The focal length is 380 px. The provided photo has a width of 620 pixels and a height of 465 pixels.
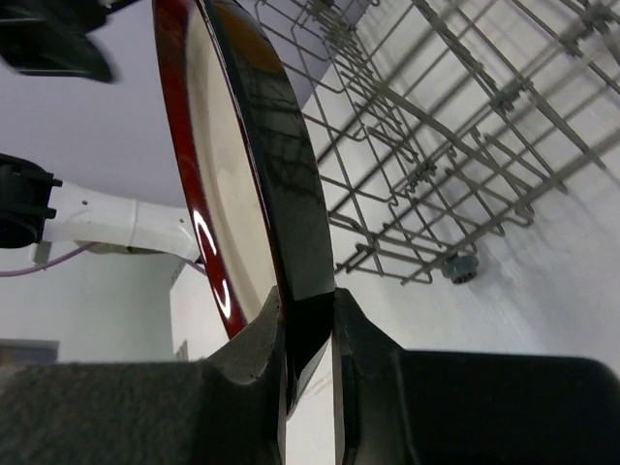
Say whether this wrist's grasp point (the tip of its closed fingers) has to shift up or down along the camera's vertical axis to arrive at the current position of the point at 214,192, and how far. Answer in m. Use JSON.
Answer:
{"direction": "up", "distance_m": 0.053}

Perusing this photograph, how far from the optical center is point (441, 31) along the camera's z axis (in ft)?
1.446

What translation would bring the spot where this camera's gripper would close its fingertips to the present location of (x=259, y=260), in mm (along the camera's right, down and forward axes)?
(-32, -8, 86)

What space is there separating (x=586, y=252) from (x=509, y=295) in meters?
0.073

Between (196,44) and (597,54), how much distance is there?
12.83 inches

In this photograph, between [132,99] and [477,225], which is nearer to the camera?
[477,225]

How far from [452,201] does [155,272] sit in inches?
63.90

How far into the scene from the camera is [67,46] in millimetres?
195

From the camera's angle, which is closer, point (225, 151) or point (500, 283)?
point (225, 151)

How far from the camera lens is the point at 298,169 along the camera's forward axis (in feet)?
0.366

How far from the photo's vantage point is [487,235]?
0.374 metres

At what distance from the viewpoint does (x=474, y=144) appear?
0.393 meters

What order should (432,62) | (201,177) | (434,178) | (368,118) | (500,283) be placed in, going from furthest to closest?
(368,118)
(432,62)
(434,178)
(500,283)
(201,177)

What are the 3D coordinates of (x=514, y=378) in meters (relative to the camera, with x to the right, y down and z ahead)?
(0.017, 0.013, 0.033)

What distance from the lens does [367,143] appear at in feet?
1.782

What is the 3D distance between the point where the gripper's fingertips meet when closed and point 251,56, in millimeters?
86

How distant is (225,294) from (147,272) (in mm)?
1642

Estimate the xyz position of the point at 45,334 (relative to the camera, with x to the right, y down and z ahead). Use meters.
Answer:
(-1.035, 0.382, 1.446)

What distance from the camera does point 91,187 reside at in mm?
764

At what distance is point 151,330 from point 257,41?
173.5cm

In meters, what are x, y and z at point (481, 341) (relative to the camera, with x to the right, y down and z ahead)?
(0.159, 0.101, 0.359)

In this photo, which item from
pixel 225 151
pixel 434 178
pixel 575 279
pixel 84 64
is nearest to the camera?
pixel 84 64

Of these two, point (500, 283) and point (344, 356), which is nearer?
point (344, 356)

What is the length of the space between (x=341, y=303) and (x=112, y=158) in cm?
75.3

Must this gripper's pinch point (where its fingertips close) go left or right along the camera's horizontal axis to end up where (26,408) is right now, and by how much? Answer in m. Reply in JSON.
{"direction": "left", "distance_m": 0.022}

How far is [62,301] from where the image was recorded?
152.2cm

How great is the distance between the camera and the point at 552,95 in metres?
0.342
